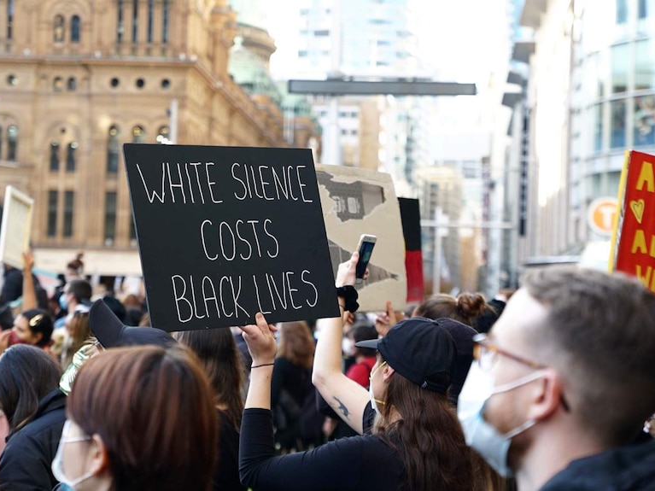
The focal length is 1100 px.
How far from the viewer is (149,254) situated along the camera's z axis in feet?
12.4

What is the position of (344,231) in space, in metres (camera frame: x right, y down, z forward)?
(0.09, -0.07, 5.49)

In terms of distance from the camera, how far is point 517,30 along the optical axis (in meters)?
79.7

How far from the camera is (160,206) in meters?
3.90

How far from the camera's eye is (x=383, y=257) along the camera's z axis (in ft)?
18.8

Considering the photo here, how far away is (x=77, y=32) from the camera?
68.8 metres

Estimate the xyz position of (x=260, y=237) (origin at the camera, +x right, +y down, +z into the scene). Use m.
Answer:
(-0.26, -0.03, 4.22)

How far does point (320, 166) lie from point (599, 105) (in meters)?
28.6

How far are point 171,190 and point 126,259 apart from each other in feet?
211

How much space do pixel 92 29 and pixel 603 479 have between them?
2720 inches

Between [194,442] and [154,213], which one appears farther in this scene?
[154,213]

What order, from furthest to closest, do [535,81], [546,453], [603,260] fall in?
[535,81] > [603,260] > [546,453]

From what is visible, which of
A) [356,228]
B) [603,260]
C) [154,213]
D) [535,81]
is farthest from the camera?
[535,81]

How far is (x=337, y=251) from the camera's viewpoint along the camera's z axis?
5426 mm

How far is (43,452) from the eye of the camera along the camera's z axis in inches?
173

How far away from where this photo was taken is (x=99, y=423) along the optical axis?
254cm

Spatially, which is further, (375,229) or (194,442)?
(375,229)

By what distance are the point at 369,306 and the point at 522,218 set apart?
64.3 metres

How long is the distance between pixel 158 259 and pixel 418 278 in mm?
3382

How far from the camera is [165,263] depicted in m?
3.85

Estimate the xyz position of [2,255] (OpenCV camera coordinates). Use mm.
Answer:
(-3660, 116, 12398)

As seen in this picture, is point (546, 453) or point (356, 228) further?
point (356, 228)

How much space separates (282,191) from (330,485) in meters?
1.26
